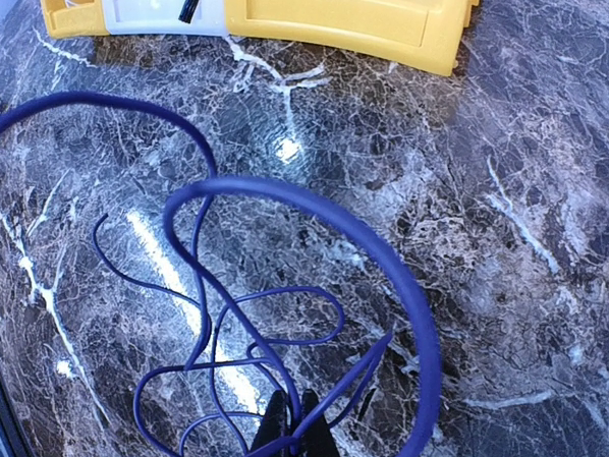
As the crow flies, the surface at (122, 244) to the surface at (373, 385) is 160mm.
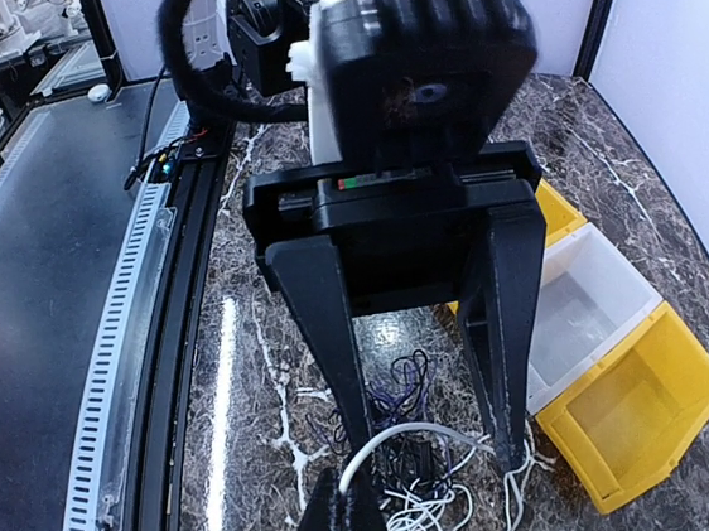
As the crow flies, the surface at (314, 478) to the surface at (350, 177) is 312mm.
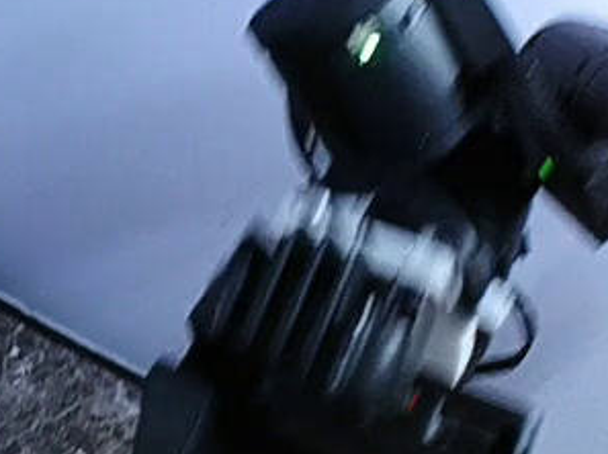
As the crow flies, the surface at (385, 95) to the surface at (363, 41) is 18mm.
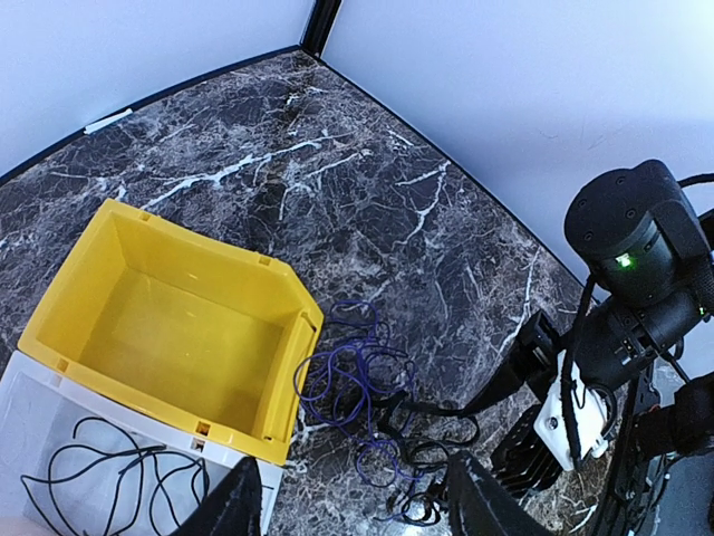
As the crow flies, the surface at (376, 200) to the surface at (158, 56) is 322mm.
